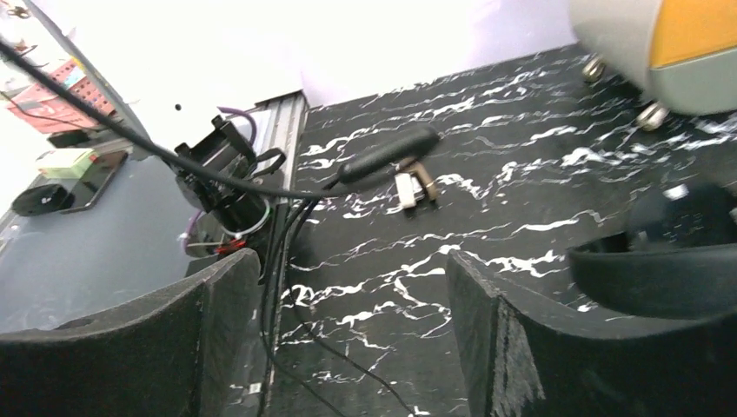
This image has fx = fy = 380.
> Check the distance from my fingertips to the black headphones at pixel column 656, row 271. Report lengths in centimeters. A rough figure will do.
18 cm
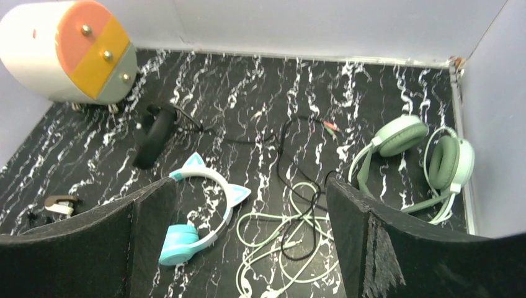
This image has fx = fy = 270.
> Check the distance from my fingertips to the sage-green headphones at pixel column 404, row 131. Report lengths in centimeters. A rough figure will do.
45 cm
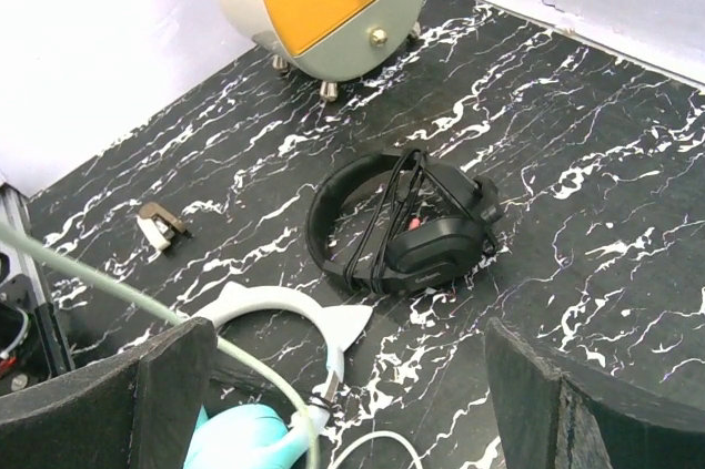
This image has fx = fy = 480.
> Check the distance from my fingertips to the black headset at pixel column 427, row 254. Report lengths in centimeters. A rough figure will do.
27 cm
